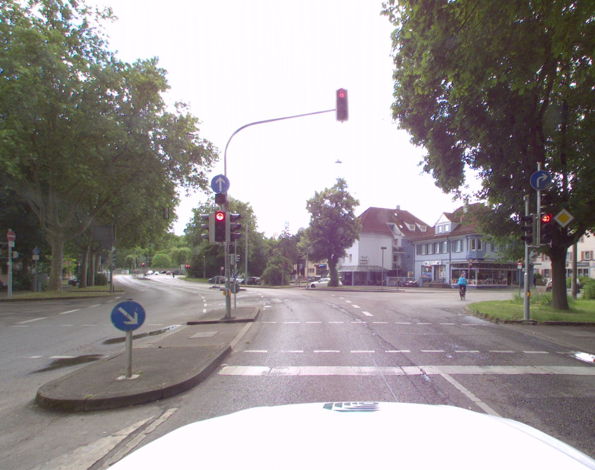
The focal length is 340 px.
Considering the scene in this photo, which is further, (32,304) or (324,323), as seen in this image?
(32,304)

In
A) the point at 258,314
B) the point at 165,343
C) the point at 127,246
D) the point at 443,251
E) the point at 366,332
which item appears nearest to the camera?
the point at 165,343

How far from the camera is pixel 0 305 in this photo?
20.2 m

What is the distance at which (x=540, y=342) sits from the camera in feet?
22.7

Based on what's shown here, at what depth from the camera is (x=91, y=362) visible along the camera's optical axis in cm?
668

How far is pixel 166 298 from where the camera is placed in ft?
79.2

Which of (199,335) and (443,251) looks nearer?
(199,335)

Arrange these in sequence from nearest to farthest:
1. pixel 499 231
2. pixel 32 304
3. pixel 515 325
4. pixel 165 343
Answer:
pixel 165 343 < pixel 515 325 < pixel 499 231 < pixel 32 304

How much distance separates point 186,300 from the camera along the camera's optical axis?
21397mm

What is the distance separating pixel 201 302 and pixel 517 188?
664 inches

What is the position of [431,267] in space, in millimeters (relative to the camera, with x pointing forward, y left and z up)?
(53106, -21928, -5062)

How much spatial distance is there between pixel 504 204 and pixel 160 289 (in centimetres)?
3463

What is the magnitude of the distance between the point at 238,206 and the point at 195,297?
52.5 meters

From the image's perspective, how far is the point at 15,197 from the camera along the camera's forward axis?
93.4 ft

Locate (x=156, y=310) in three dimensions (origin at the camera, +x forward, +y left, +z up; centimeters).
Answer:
(1563, 598, -331)

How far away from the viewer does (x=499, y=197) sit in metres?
16.2

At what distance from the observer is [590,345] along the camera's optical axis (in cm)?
640

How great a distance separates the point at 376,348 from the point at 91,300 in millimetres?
21715

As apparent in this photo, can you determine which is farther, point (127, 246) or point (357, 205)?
point (127, 246)

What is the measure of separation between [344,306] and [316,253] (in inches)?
905

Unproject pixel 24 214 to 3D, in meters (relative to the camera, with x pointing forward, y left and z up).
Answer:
(31.44, 21.58, 1.38)

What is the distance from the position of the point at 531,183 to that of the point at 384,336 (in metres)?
6.43

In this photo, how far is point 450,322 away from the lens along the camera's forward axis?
10218 millimetres
